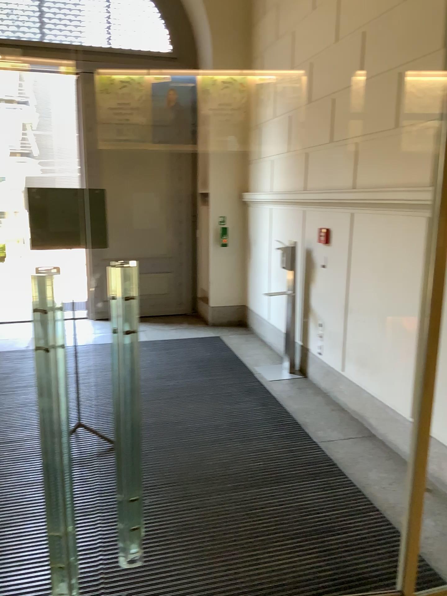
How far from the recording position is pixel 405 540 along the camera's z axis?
1938 millimetres

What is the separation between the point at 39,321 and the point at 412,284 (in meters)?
2.41

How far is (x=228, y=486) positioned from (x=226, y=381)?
176cm

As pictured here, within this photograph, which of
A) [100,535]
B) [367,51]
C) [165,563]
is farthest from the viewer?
[367,51]

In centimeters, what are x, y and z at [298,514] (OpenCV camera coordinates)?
(43, 126, 280)

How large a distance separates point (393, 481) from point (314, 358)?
1.61 m

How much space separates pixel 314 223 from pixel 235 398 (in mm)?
1720

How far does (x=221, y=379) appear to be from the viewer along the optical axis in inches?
191

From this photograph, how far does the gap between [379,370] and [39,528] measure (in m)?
2.41

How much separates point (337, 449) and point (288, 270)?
195cm

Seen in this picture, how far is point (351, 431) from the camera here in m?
3.78

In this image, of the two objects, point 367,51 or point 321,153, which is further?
point 321,153

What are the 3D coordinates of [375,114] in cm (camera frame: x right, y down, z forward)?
(107, -125, 349)

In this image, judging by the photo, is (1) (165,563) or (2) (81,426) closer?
(1) (165,563)

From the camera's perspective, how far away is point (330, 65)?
407 centimetres

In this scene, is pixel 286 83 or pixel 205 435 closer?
pixel 205 435

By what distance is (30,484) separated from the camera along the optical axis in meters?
3.06

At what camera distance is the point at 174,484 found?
3.07 m

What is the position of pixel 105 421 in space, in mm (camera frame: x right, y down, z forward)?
(-921, 1016, 3871)

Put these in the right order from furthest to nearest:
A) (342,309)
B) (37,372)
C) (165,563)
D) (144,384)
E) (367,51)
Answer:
(144,384), (342,309), (367,51), (165,563), (37,372)

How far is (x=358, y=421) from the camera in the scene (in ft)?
12.7

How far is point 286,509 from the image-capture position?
112 inches

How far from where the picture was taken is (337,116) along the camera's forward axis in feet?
13.0
